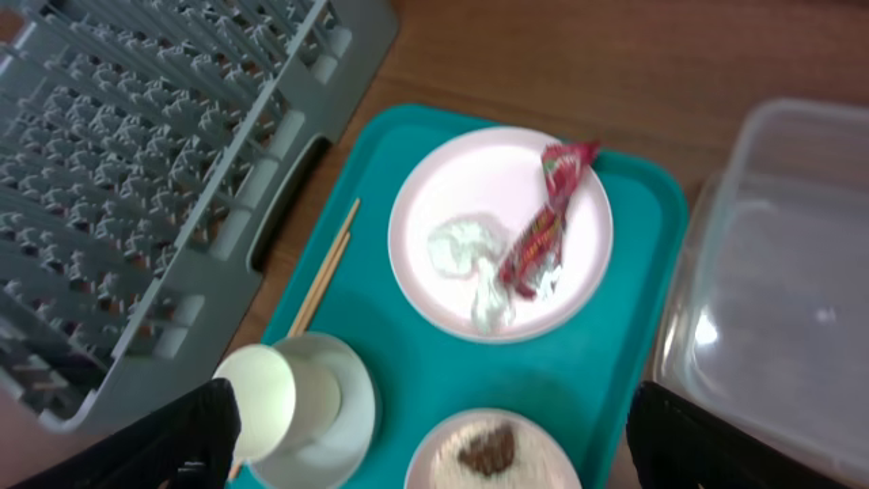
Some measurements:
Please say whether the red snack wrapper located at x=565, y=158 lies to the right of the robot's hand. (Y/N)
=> Y
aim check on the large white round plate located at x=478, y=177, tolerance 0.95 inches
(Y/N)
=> N
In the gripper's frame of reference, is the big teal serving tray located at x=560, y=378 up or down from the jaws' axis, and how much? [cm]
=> down by 16.4 centimetres
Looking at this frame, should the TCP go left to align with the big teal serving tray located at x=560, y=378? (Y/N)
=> N
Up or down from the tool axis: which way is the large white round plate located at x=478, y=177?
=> down
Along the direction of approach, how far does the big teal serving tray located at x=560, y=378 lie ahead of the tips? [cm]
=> about 19.4 centimetres
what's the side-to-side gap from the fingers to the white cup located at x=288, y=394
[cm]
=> left by 9.8 centimetres
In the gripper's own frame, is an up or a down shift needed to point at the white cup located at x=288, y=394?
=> down
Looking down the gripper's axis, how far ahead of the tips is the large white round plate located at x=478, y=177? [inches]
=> about 12.2 inches
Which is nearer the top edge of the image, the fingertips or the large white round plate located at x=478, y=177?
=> the large white round plate located at x=478, y=177
